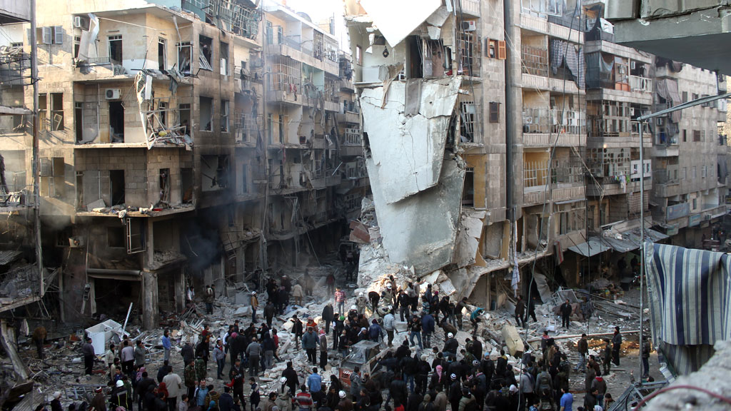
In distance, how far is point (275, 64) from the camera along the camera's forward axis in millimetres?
32688

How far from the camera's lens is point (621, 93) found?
111 ft

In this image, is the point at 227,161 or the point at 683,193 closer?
the point at 227,161

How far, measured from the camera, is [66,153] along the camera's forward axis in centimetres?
2395

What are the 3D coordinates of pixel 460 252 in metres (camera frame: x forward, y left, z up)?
(24.52, -3.90, -1.93)

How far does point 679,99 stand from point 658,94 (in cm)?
313

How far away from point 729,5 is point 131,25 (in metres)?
22.1

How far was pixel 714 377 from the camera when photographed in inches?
167

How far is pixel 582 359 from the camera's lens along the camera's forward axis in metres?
17.5

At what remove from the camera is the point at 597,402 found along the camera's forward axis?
1290cm

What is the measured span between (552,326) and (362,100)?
11.8 m

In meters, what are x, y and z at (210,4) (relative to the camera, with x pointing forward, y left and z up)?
(27.22, 7.07, 9.20)

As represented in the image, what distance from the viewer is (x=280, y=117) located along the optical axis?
34.1m

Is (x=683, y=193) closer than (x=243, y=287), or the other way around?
(x=243, y=287)

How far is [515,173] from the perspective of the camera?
27109 mm

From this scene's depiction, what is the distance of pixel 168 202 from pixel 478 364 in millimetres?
15152

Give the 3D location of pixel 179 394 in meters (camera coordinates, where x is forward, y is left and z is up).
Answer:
(15.16, 4.74, -4.81)

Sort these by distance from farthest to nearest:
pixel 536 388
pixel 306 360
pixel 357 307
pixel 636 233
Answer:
pixel 636 233
pixel 357 307
pixel 306 360
pixel 536 388

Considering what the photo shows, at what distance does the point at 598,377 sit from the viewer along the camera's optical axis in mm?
13508

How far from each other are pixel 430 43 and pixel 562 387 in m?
15.1

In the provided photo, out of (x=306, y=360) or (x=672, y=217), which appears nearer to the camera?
(x=306, y=360)

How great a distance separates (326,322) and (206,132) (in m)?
11.9

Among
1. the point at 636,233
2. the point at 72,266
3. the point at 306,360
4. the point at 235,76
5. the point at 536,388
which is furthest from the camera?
the point at 636,233
